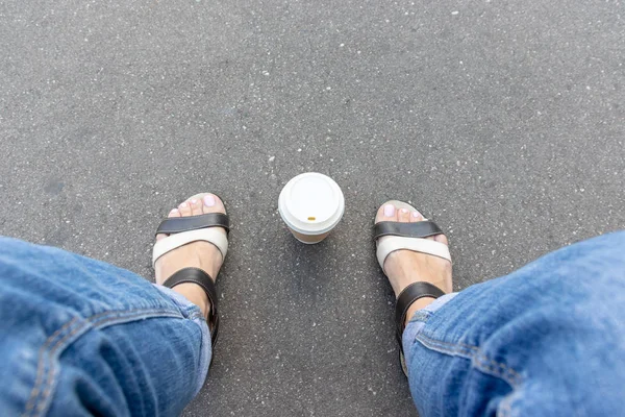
What's the grasp width for the disposable paper coffee cup? -> roughly 84 millimeters
Tell me how wide the leather sandal at x=416, y=244 is. -> roughly 96 millimeters
Please estimate how far the foot strap at x=207, y=289 lies from the disposable paper coffee cup at x=311, y=206. -> roughly 178 millimeters
How much is the distance from the leather sandal at x=416, y=244 to the rolled jean cuff at x=201, y=324? -> roughly 304 millimeters
